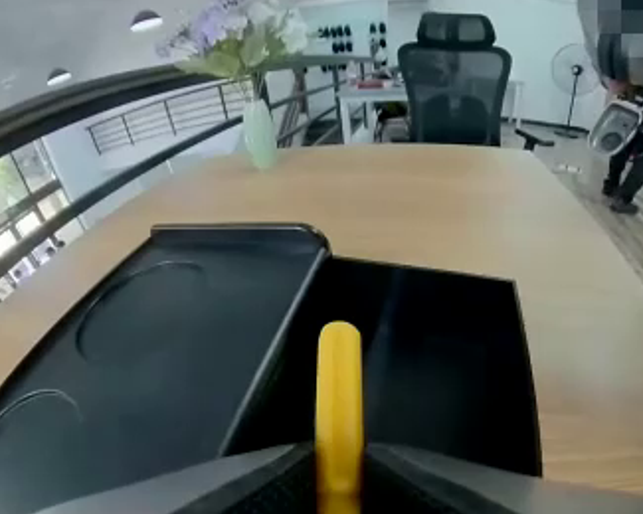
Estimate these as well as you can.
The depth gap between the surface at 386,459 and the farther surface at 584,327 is 9.1 centimeters.
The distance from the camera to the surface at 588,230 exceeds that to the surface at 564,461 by 17.8 centimeters.
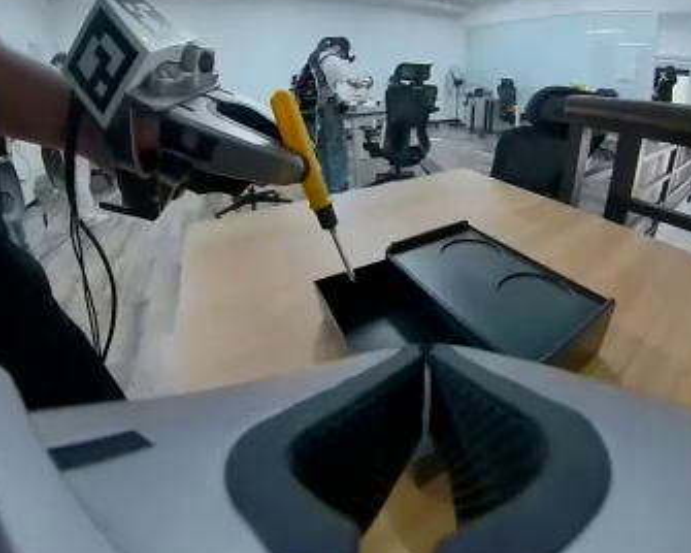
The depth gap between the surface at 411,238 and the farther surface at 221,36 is 361.0 centimeters.
